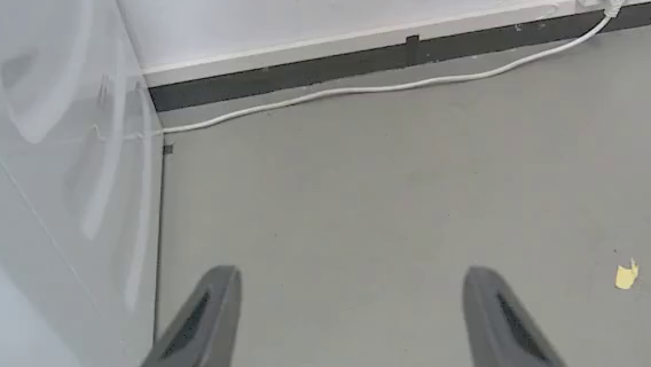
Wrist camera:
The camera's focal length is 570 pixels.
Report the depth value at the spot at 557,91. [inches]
33
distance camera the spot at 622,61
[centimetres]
88
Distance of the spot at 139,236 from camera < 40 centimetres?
no
